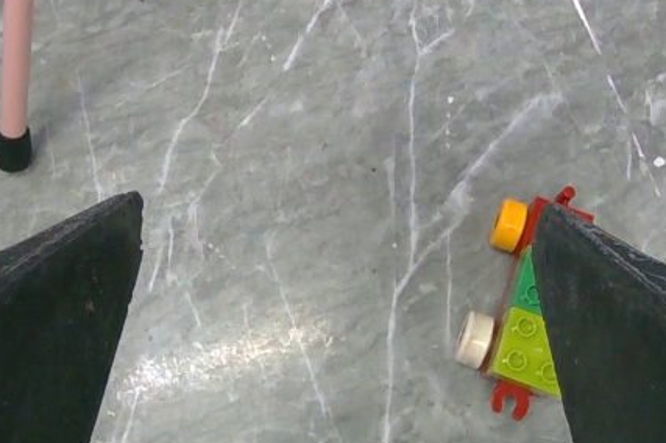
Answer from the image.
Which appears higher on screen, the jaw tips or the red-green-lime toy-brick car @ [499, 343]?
The jaw tips are higher in the shot.
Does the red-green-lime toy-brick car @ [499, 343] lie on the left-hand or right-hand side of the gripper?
Right, that's it.
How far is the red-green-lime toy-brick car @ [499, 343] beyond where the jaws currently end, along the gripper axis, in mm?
Approx. 42 millimeters.
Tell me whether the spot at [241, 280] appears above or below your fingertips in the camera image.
The spot at [241, 280] appears below the fingertips in the camera image.
